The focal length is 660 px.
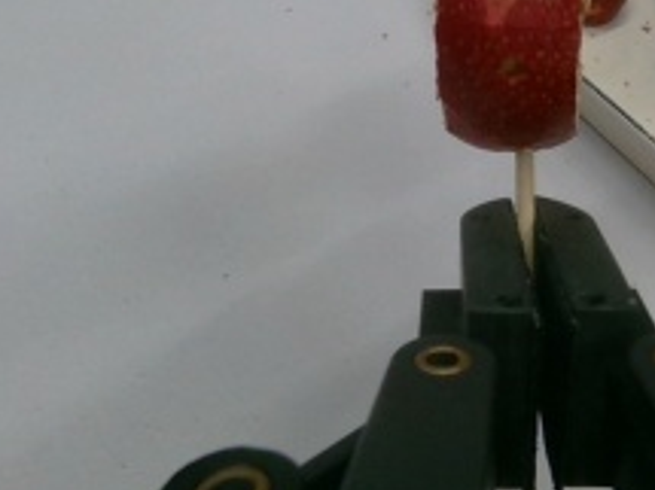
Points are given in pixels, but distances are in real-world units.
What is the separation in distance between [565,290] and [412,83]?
0.129 m

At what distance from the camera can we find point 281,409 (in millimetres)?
143

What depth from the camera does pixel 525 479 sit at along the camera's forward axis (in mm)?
76

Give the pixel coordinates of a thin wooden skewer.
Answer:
[525, 178]

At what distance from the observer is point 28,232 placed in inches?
6.74

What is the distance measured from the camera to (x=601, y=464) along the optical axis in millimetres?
73

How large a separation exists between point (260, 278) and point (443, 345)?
92mm

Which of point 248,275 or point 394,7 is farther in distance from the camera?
point 394,7

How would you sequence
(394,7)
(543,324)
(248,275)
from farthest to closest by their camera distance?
(394,7)
(248,275)
(543,324)

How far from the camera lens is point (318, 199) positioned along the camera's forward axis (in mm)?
172

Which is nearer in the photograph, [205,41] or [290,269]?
[290,269]

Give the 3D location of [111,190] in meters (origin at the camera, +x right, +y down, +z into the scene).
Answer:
(-0.052, -0.014, 0.177)

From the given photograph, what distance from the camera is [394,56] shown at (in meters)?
0.199

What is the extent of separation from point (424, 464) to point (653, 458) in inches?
0.90

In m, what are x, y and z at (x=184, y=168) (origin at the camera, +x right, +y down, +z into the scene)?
(-0.036, -0.020, 0.179)

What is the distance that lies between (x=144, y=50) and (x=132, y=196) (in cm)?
5.5

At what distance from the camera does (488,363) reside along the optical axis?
0.223 ft

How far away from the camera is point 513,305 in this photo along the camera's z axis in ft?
0.250
